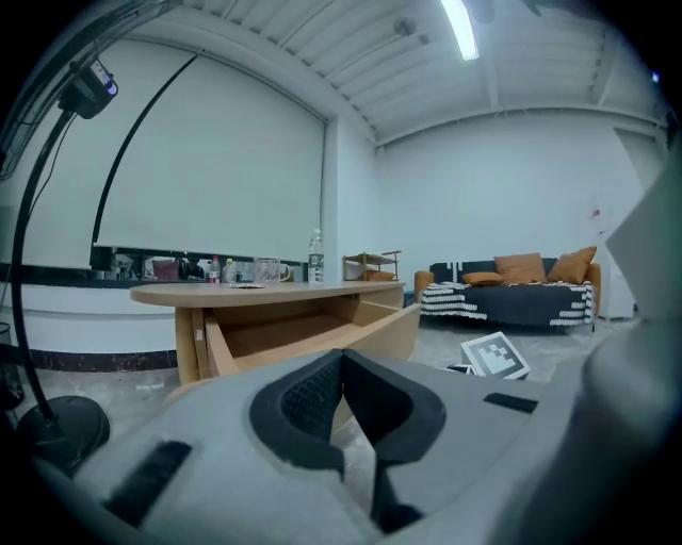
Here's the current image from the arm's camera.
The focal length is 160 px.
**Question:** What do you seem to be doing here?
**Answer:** I seem to be working at a wooden table with an open drawer, perhaps to put something in, take something out or close it.

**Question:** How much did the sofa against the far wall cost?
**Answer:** I can't tell the sofa's price from a photo.

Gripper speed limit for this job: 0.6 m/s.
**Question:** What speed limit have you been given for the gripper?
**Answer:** 0.6 m/s

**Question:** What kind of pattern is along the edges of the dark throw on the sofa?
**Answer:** Black and white stripes

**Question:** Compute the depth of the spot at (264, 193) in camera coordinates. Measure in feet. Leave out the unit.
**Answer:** 3.9

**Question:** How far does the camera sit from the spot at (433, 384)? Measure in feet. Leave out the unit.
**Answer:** 0.2

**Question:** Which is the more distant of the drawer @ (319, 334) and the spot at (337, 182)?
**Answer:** spot at (337, 182)

